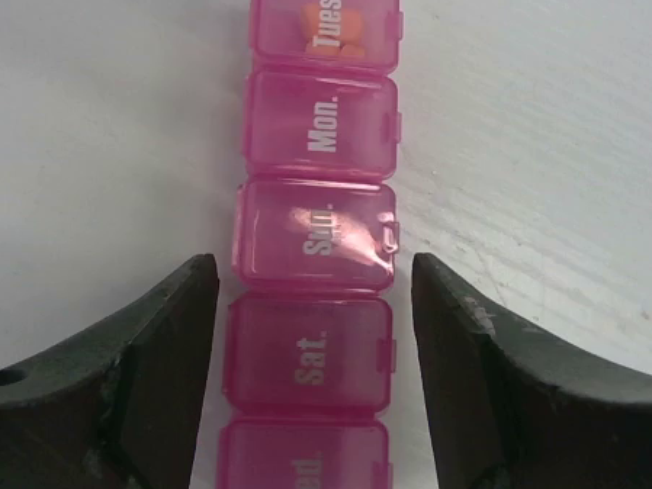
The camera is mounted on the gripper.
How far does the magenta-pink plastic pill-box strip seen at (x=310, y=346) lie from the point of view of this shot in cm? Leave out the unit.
13.0

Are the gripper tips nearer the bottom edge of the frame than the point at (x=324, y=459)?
no

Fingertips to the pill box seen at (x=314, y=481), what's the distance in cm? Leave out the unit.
5.1

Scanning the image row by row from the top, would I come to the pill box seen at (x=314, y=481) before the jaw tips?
no

